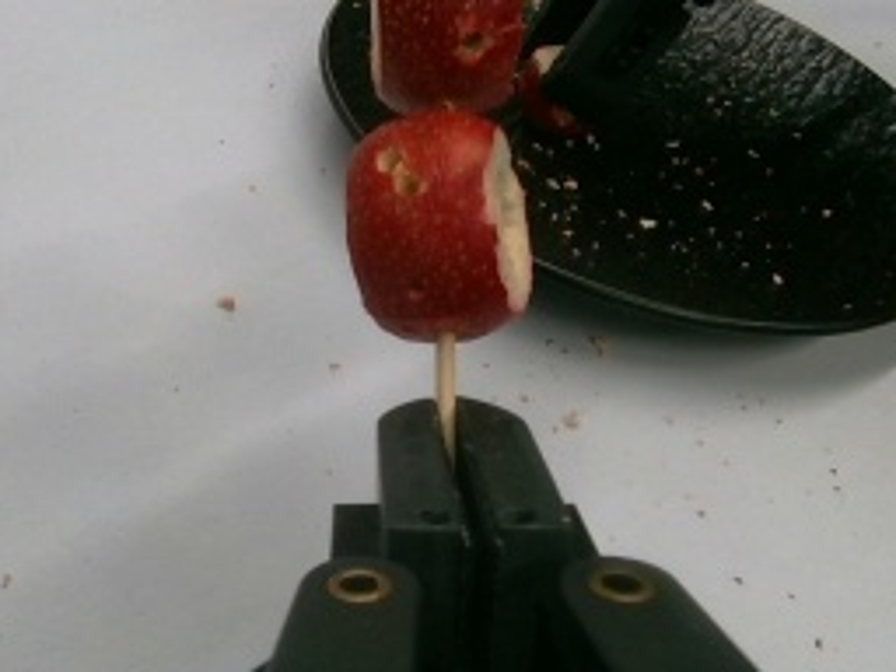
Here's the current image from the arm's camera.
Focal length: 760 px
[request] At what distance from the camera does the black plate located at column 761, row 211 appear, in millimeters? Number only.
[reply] 233
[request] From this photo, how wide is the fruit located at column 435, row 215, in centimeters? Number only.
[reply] 2
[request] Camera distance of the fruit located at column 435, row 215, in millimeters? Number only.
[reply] 88
